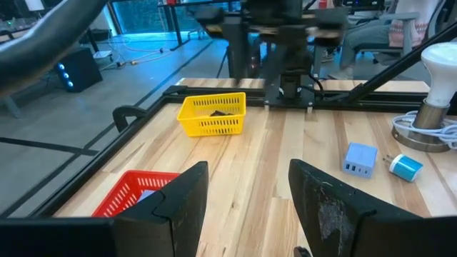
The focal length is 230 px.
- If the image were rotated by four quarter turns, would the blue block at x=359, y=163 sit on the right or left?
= right
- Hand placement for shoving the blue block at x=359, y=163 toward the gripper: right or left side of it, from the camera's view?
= right
